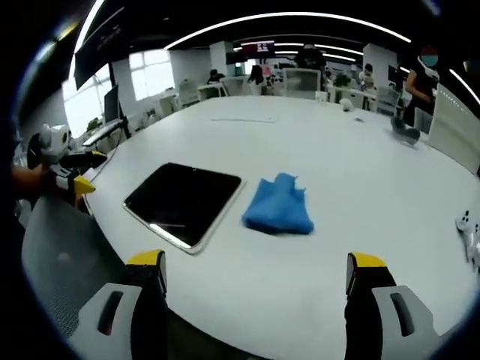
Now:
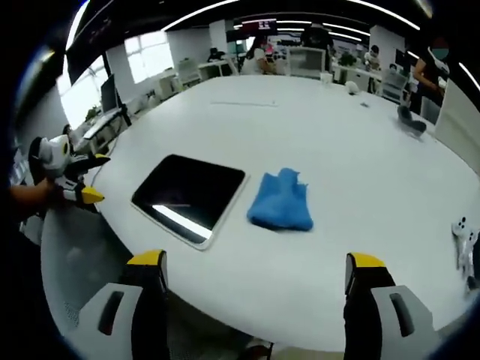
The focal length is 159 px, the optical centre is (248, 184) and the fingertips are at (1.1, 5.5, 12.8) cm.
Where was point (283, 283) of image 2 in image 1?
[283, 289]
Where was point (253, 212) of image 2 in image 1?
[249, 214]
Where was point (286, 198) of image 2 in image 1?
[284, 200]
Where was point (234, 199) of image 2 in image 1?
[229, 203]
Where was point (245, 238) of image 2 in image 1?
[240, 241]
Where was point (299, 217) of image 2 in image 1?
[299, 219]
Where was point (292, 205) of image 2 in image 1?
[290, 207]
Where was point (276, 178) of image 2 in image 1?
[273, 183]
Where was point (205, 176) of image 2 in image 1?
[201, 182]
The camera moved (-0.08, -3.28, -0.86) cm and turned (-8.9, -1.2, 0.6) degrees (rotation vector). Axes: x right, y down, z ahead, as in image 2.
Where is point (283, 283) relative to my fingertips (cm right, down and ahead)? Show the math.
Match in image 1: (283, 289)
Lens distortion: large, but it mostly cancels out here
With the camera's turn undone = (283, 289) rotated by (8.9, 1.2, -0.6) degrees = (284, 257)
Shift in y = 257 - 283 = -26 px
Pixels from centre = 257 - 184 = 73 px
Depth = (focal length * move down - pixels from centre * move ahead) / shift = (159 * (-3.28) - 73 * (-0.86)) / (-26) = (-521.52 - (-62.78)) / (-26) = -458.74 / (-26) = 17.6 cm
Right of the camera: about 4.7 cm
Down from the camera: about 13.0 cm
Offset = (right, down, depth) - fingertips = (4.7, 13.0, 17.6) - (1.1, 5.5, 12.8) = (3.6, 7.5, 4.8) cm
If I closed now, would that point be between the fingertips? no
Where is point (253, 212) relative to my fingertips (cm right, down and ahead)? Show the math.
Match in image 1: (249, 214)
Lens distortion: small
With the camera's turn undone = (249, 214) rotated by (8.9, 1.2, -0.6) degrees = (252, 189)
Shift in y = 189 - 212 = -23 px
Pixels from centre = 189 - 184 = 5 px
Depth = (focal length * move down - pixels from centre * move ahead) / shift = (159 * (-3.28) - 5 * (-0.86)) / (-23) = (-521.52 - (-4.3)) / (-23) = -517.22 / (-23) = 22.5 cm
Right of the camera = (x - centre x) * depth / focal length = (253 - 248) * 22.5 / 159 = 0.7 cm
Down from the camera = (y - centre y) * depth / focal length = (212 - 184) * 22.5 / 159 = 4.0 cm
Offset = (right, down, depth) - fingertips = (0.7, 4.0, 22.5) - (1.1, 5.5, 12.8) = (-0.4, -1.5, 9.7) cm
If I closed now, would that point be between the fingertips? no
